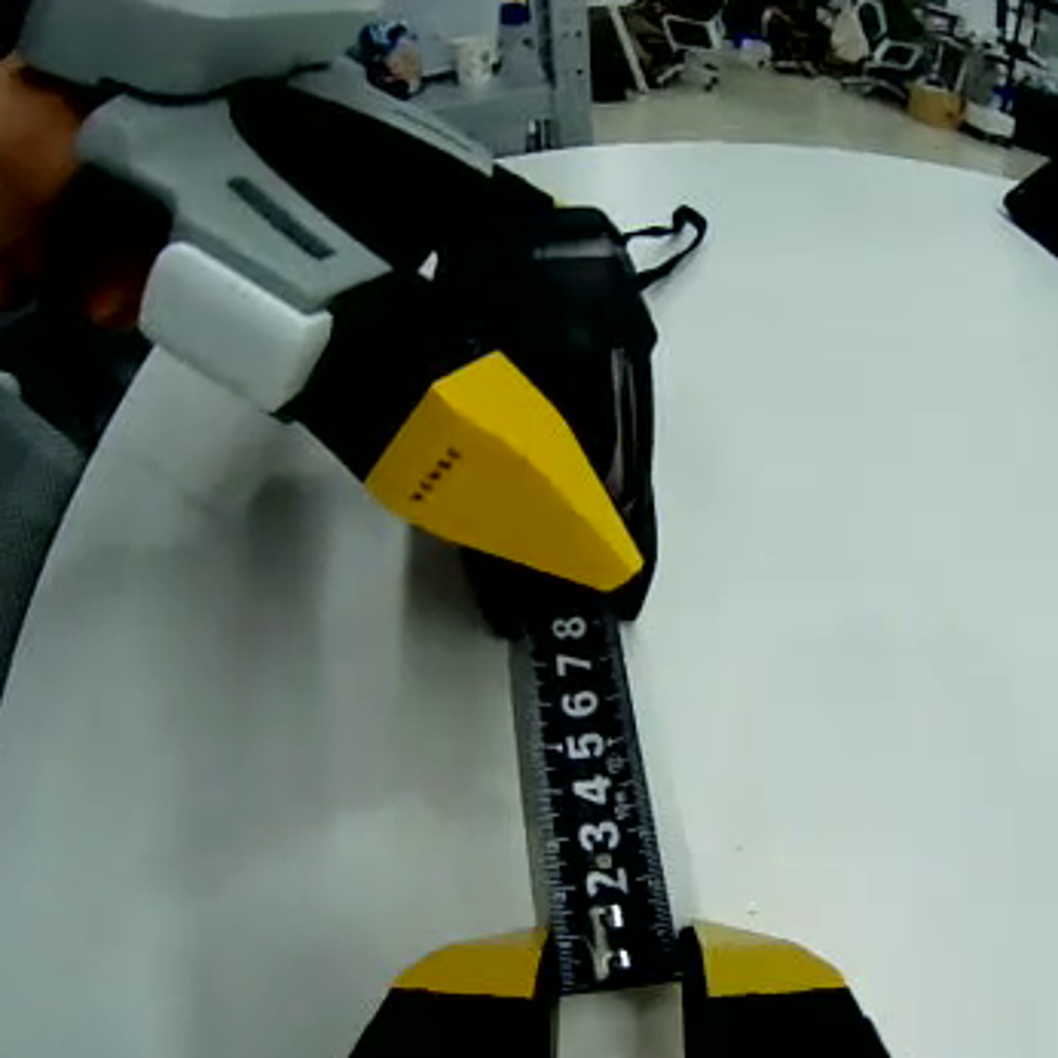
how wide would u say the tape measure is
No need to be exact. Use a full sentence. The real-world width of the tape measure is close to 24 mm.
